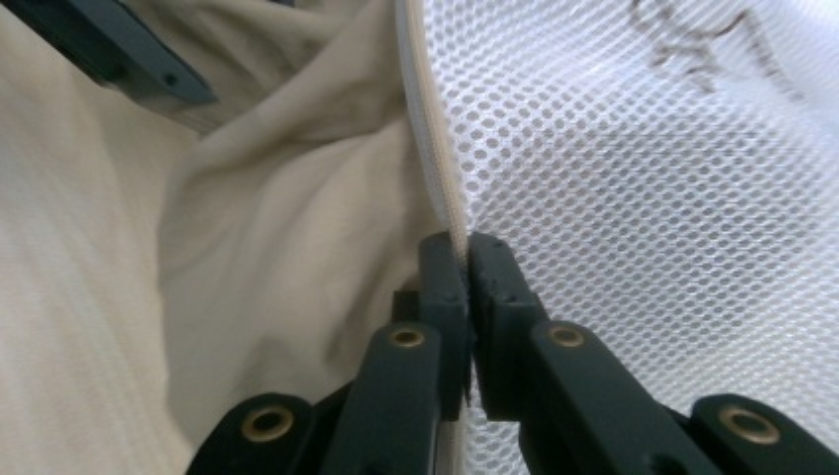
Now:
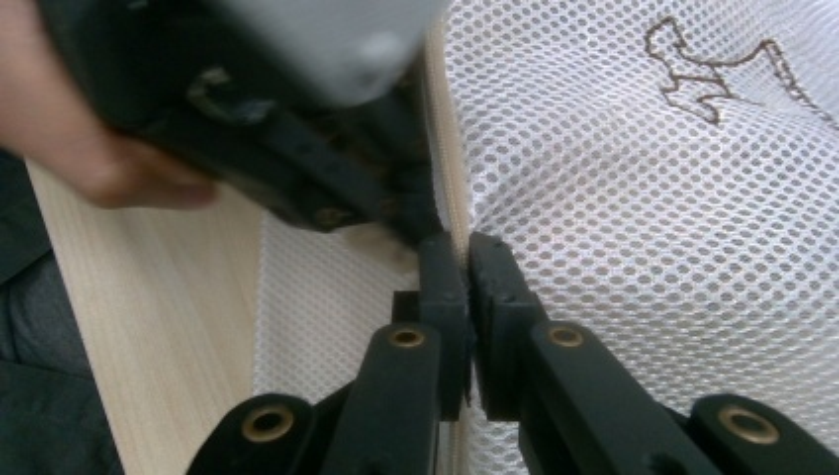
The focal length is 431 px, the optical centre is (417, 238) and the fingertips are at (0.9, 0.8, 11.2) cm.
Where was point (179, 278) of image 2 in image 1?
[75, 269]
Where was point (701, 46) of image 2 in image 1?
[688, 14]
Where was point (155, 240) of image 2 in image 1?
[43, 225]
